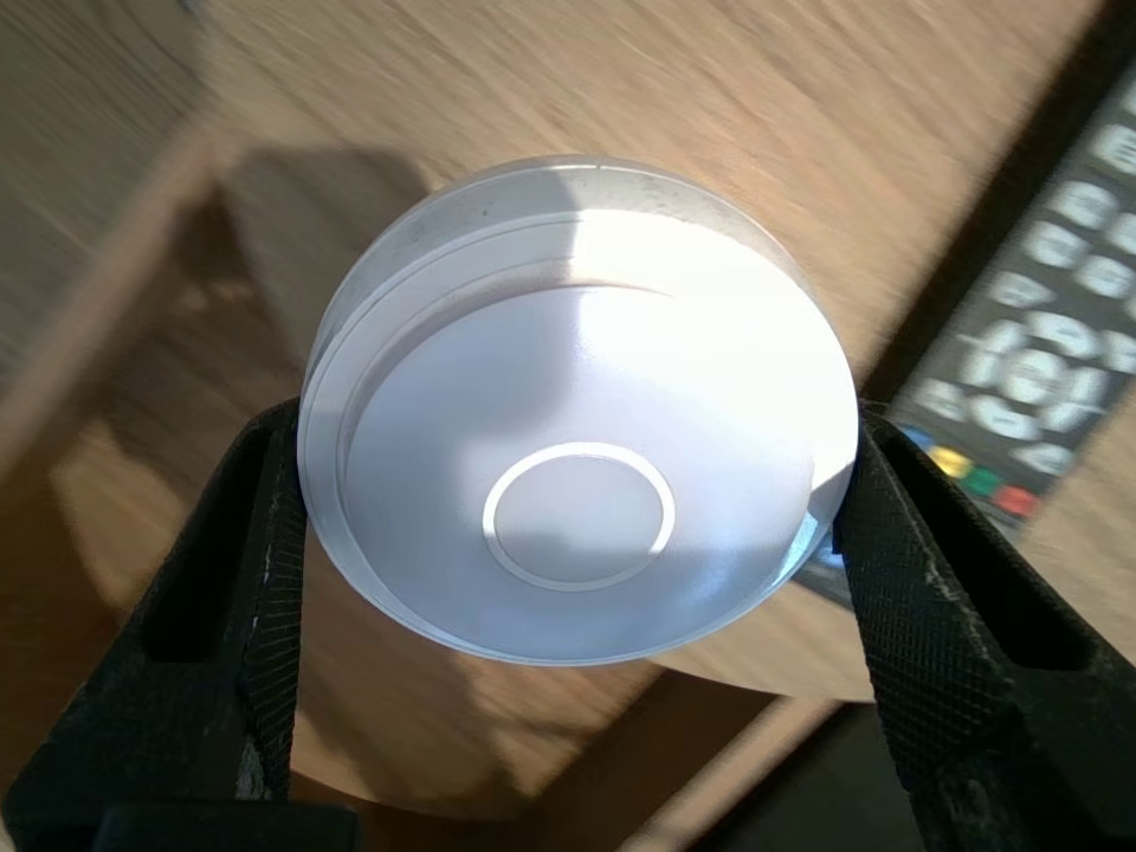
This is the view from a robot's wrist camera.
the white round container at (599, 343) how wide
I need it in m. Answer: approximately 0.069 m
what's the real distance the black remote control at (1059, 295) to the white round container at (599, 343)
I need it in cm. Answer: approximately 15.4 cm
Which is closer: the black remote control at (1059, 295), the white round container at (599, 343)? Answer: the white round container
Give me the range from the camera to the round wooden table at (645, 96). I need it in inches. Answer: approximately 7.3 in
